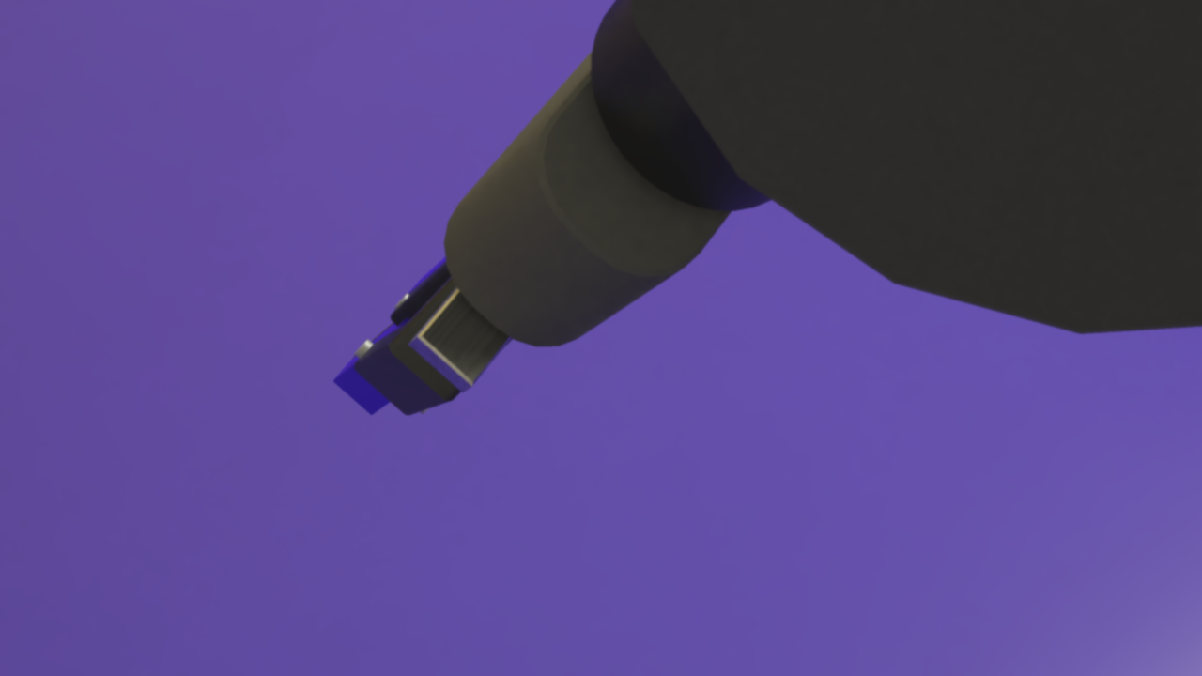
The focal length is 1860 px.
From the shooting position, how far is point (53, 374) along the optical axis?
0.793m

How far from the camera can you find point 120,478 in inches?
29.61

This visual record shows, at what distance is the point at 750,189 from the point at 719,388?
19.11 inches

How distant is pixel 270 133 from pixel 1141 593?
464 mm

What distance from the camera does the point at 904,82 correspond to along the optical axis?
0.210m

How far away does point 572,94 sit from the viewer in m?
0.323

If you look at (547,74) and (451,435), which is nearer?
(451,435)

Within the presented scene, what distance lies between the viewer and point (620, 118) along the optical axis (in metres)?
0.315

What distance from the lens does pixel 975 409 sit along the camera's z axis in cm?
79.3

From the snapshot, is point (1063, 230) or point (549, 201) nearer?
point (1063, 230)

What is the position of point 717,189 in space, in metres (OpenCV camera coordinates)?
(0.020, -0.025, 0.315)

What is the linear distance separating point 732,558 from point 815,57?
0.534 m

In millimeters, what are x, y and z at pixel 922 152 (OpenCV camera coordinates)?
(37, -21, 215)

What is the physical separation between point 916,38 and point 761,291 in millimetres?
638

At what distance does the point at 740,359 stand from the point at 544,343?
18.17 inches

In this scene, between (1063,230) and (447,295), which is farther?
(447,295)

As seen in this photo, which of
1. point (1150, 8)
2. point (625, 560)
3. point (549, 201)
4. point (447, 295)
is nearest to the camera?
point (1150, 8)

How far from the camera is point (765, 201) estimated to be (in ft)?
1.074

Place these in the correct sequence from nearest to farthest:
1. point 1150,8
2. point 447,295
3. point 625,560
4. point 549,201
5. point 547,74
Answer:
point 1150,8 < point 549,201 < point 447,295 < point 625,560 < point 547,74

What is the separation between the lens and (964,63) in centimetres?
20.5

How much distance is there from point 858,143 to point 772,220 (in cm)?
66.3

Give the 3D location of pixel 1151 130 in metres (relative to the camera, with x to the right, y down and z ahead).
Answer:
(0.060, -0.023, 0.202)

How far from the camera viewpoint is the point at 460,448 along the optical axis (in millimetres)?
769
